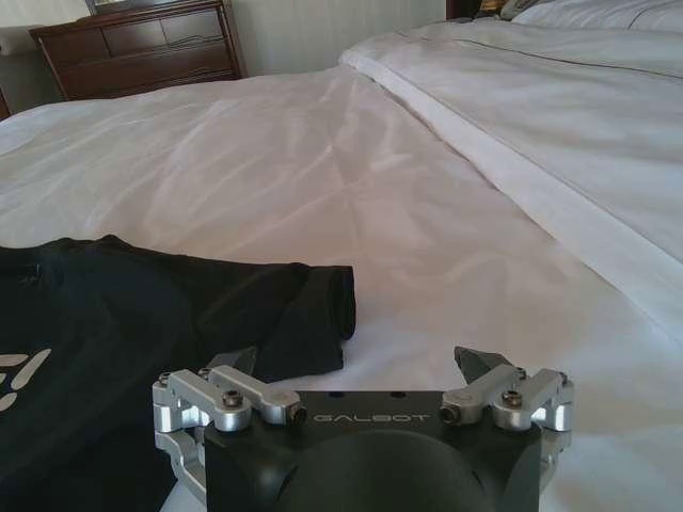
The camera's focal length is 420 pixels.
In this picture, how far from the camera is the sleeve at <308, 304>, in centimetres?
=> ~26.2 cm.
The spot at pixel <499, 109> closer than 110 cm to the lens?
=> Yes.
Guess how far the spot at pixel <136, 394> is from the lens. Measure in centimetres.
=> ~24.6 cm.
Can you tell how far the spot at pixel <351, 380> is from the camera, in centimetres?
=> ~25.8 cm.
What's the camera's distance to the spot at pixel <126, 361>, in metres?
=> ~0.279 m.
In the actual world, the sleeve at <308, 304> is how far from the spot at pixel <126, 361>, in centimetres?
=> ~13.1 cm.
